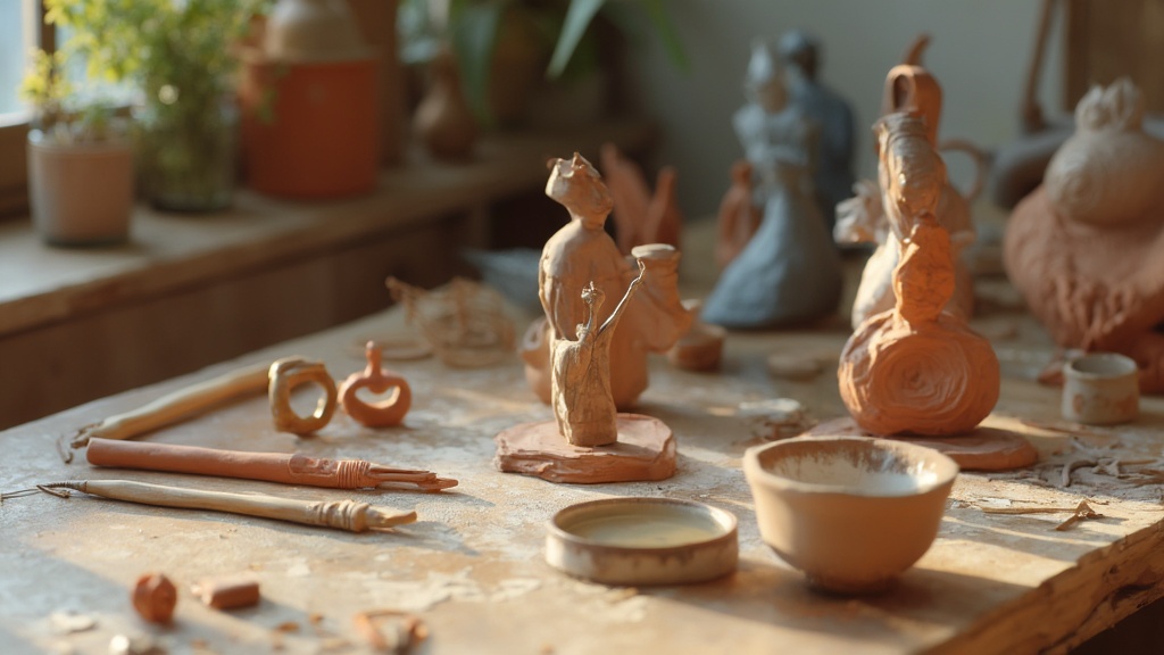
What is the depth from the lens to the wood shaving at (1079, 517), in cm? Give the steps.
Edges: (1054, 530), (1102, 513)
Physical size parallel to the image plane ≈ 6.6 cm
Size in pixels = √((1102 − 1054)² + (530 − 513)²) = 51 px
Focal length ≈ 1460 px
Depth = focal length × physical size ÷ size in pixels = 1460 × 6.6 ÷ 51 = 188.9 cm
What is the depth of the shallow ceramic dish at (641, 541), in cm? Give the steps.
Edges: (544, 543), (738, 543)
Physical size parallel to the image plane ≈ 22.9 cm
Size in pixels = 738 − 544 = 194 px
Depth = focal length × physical size ÷ size in pixels = 1460 × 22.9 ÷ 194 = 172.3 cm
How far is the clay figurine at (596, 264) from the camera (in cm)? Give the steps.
Edges: (580, 153), (543, 402)
Physical size parallel to the image plane ≈ 37.6 cm
Size in pixels = √((580 − 543)² + (402 − 153)²) = 252 px
Depth = focal length × physical size ÷ size in pixels = 1460 × 37.6 ÷ 252 = 217.8 cm
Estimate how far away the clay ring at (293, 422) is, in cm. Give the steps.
Edges: (302, 358), (302, 437)
Physical size parallel to the image plane ≈ 12.1 cm
Size in pixels = 437 − 358 = 79 px
Depth = focal length × physical size ÷ size in pixels = 1460 × 12.1 ÷ 79 = 223.6 cm
